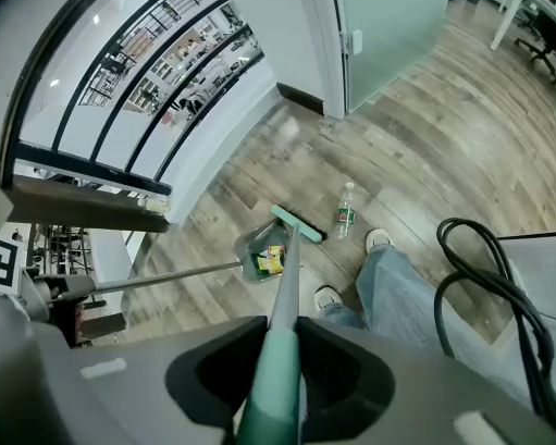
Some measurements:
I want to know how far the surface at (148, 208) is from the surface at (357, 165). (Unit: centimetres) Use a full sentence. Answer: The surface at (148, 208) and the surface at (357, 165) sit about 114.0 centimeters from each other.
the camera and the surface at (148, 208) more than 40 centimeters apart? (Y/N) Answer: Y
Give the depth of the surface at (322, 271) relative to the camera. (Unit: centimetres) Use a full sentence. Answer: The distance from the camera to the surface at (322, 271) is 68.2 centimeters.
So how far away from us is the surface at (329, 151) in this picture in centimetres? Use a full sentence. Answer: The surface at (329, 151) appears at a camera distance of 74.8 centimeters.
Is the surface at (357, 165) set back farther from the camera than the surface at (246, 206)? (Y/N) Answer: N
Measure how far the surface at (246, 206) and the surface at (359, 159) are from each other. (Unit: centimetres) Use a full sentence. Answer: A string stretched from the surface at (246, 206) to the surface at (359, 159) would measure 59.9 centimeters.
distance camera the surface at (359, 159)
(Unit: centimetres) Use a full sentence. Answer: In camera coordinates, the surface at (359, 159) has a depth of 69.4 centimeters.
